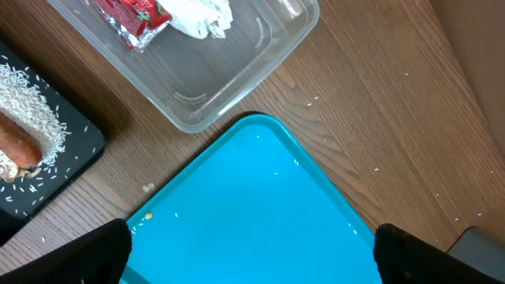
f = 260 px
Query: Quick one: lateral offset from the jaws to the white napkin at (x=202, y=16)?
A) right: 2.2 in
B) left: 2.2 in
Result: B
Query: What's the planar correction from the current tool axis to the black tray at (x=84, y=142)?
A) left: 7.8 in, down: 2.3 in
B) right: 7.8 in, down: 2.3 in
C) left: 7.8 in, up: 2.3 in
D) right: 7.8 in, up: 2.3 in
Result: A
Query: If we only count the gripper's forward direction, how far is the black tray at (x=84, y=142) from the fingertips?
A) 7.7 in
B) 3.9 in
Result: A
